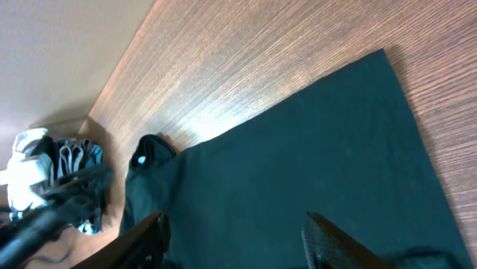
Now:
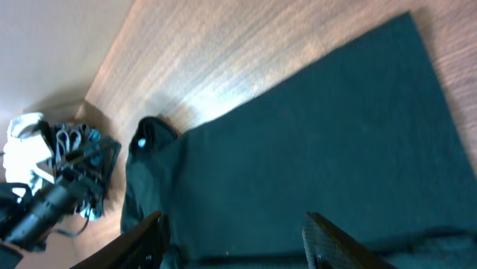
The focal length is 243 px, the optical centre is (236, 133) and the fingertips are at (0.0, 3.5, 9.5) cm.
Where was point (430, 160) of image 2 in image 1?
[407, 184]
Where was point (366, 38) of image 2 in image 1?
[347, 69]
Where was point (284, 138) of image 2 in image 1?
[276, 159]
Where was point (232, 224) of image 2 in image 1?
[229, 242]
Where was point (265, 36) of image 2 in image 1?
[258, 64]
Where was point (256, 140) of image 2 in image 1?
[250, 159]
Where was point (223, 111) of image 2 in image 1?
[219, 132]
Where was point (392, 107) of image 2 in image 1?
[372, 133]
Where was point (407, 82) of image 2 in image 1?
[384, 111]
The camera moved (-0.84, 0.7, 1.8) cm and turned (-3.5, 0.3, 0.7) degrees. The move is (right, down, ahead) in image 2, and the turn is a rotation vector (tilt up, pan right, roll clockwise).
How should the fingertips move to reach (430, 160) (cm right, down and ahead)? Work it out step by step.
In image 1: (407, 184)
Lens distortion: small
Corrected for the turn = (407, 184) rotated by (3.5, -0.3, -0.7) degrees = (404, 166)
Shift in x = 404 - 430 = -26 px
Pixels from centre = 404 - 236 = 168 px
Depth = (focal length × move right - pixels from centre × move ahead) / shift = (243 × (-0.84) - 168 × 1.8) / (-26) = (-204.12 - 302.4) / (-26) = -506.52 / (-26) = 19.5 cm
Right of the camera ≈ 15.8 cm
Down from the camera ≈ 2.2 cm
From the fingertips = (right, down, depth) - fingertips = (15.8, 2.2, 19.5) - (0.0, 3.5, 9.5) = (15.8, -1.3, 10.0) cm
Between the fingers? no
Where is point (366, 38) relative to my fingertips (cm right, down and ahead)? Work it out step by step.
In image 1: (347, 69)
Lens distortion: small
Corrected for the turn = (347, 69) rotated by (3.5, -0.3, -0.7) degrees = (347, 52)
Shift in x = 347 - 366 = -19 px
Pixels from centre = 347 - 236 = 111 px
Depth = (focal length × move right - pixels from centre × move ahead) / shift = (243 × (-0.84) - 111 × 1.8) / (-19) = (-204.12 - 199.8) / (-19) = -403.92 / (-19) = 21.3 cm
Right of the camera ≈ 11.6 cm
Down from the camera ≈ -8.5 cm
From the fingertips = (right, down, depth) - fingertips = (11.6, -8.5, 21.3) - (0.0, 3.5, 9.5) = (11.6, -12.0, 11.8) cm
Between the fingers? no
